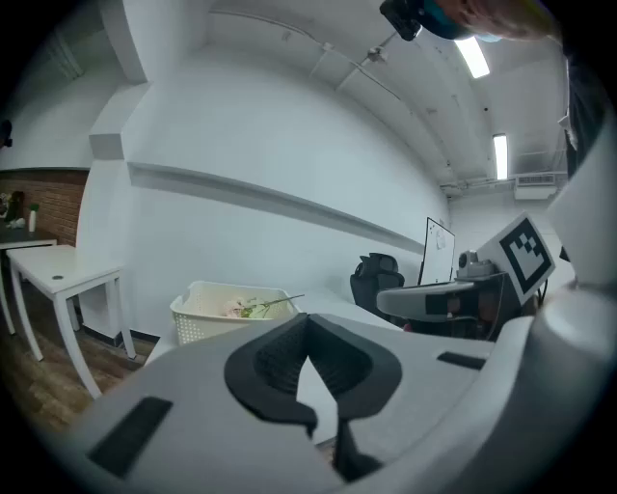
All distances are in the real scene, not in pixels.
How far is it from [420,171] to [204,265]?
356.4 cm

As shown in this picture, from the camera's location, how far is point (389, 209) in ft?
5.69

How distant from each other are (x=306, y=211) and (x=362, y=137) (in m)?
1.24

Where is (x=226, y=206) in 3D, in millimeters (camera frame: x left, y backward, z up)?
(647, -1021, 292)

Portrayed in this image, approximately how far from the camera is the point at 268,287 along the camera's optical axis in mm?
1197

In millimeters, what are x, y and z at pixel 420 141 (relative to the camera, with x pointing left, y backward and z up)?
(-1910, -1820, 1776)

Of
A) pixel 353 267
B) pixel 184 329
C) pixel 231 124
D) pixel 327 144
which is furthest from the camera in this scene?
pixel 353 267

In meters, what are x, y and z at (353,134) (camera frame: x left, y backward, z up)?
(-0.510, -1.424, 1.285)

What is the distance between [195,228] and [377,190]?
1.89 m

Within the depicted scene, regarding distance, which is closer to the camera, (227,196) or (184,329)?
(184,329)

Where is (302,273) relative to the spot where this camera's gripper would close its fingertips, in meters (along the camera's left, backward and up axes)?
(0.076, -1.228, -0.217)

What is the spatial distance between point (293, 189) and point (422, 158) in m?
2.88

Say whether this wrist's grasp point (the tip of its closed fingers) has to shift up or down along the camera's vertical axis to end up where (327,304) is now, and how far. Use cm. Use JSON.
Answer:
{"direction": "down", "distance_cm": 33.2}

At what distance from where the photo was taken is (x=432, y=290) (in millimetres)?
104

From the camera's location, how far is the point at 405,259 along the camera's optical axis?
217.6 centimetres

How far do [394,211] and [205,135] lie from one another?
7.197 feet

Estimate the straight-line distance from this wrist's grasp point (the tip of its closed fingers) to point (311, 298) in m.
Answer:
0.91

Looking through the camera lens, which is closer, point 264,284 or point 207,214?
point 207,214

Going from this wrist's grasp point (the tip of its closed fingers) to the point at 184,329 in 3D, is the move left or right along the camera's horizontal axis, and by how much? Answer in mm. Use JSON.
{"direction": "left", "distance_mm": 310}

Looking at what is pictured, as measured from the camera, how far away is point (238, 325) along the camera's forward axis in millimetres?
313

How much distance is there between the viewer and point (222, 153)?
863 mm

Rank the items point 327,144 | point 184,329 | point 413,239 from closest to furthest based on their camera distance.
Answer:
1. point 184,329
2. point 327,144
3. point 413,239

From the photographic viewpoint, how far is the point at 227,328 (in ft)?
0.99

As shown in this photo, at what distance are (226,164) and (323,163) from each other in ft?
2.74

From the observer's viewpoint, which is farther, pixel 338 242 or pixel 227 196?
pixel 338 242

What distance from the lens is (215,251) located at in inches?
39.46

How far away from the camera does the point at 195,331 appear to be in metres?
0.27
